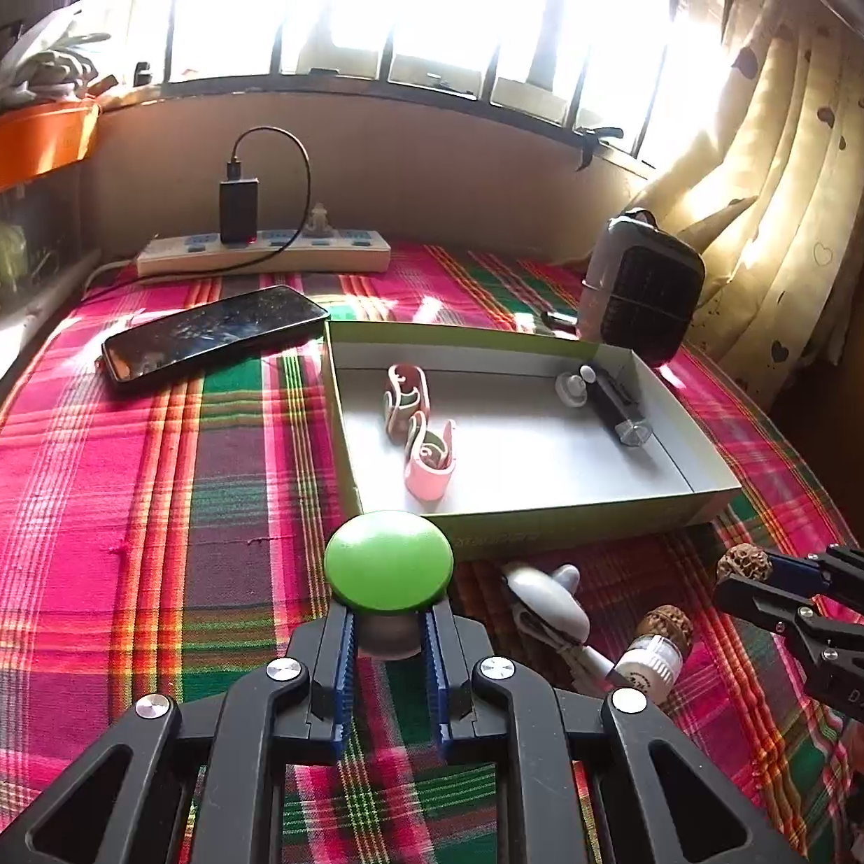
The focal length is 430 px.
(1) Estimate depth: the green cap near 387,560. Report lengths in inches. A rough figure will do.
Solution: Approx. 4 in.
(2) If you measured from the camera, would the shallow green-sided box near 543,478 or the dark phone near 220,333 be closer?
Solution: The shallow green-sided box.
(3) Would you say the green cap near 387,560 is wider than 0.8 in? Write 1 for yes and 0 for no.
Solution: 1
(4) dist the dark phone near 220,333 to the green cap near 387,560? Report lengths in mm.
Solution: Approx. 227 mm.
